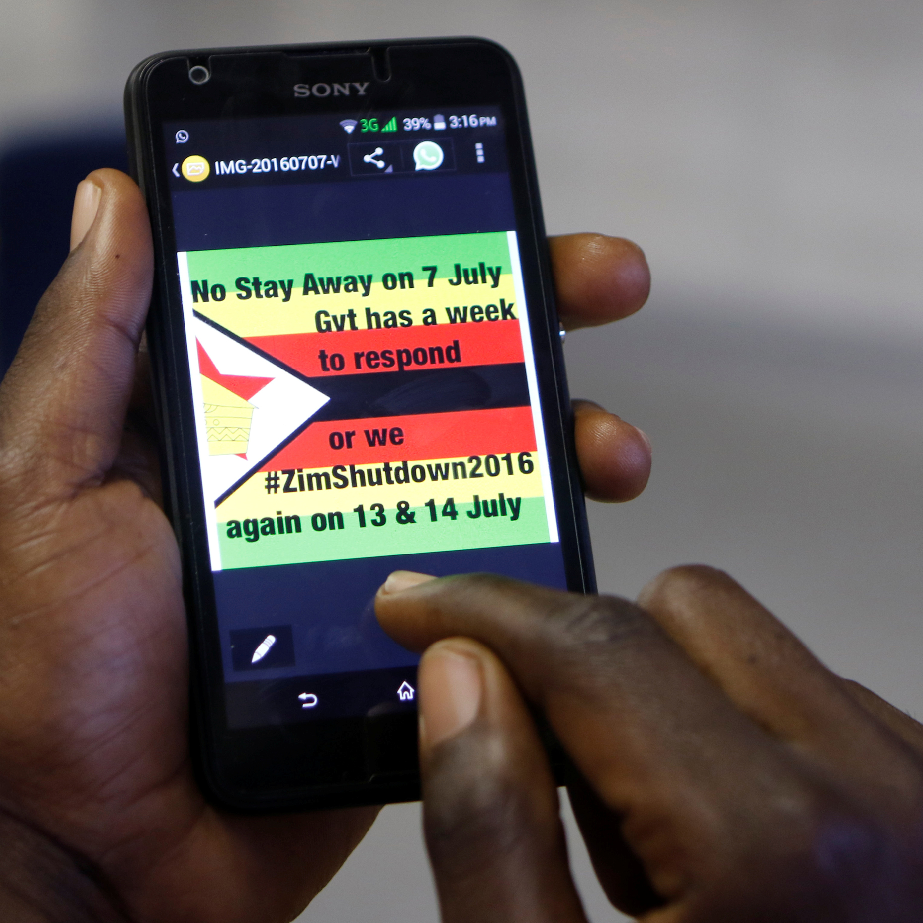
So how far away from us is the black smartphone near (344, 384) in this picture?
About 24.3 cm
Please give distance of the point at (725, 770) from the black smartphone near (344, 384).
About 10.1 cm
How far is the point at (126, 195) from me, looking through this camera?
About 23.8 cm
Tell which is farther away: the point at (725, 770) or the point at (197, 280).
The point at (197, 280)
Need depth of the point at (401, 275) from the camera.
About 24.7 cm
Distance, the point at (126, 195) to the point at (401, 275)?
About 5.0 cm
